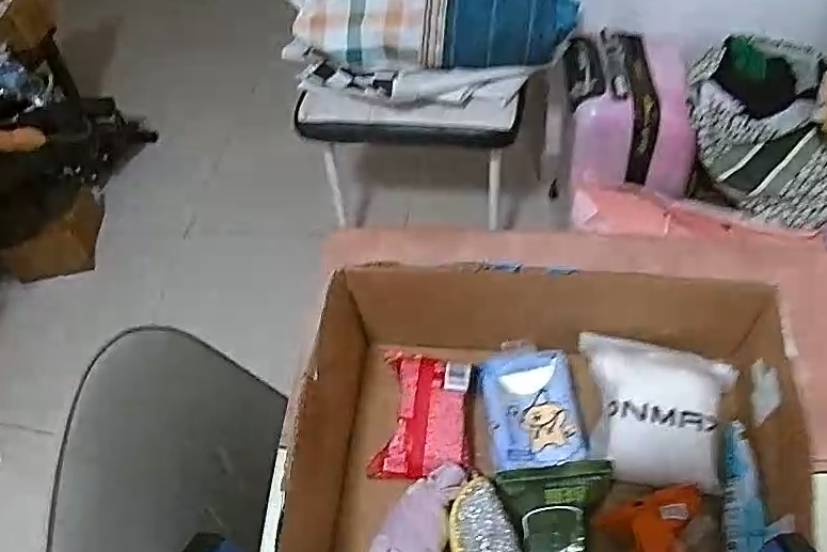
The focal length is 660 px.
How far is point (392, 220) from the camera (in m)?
1.49
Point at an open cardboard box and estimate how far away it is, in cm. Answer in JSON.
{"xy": [332, 479], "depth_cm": 44.7}
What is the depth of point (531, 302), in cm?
47.1
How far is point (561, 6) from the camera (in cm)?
102.8
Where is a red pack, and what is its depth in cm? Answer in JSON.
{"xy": [423, 431], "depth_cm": 45.6}
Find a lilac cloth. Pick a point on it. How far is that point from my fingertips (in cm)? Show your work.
Where the fingertips would meet: pixel (492, 515), depth ≈ 13.1 cm
Lilac cloth: pixel (407, 549), depth ≈ 40.4 cm
Ahead = object depth - fingertip depth = 40.4 - 13.1 = 27.3 cm
Right of the fingertips ≈ -5.5 cm
Down from the fingertips ≈ 9.6 cm
Straight-line distance = √(ahead² + right² + down²) = √(27.3² + (-5.5)² + 9.6²) = 29.5 cm
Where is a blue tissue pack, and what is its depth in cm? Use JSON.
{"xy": [535, 421], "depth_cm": 47.2}
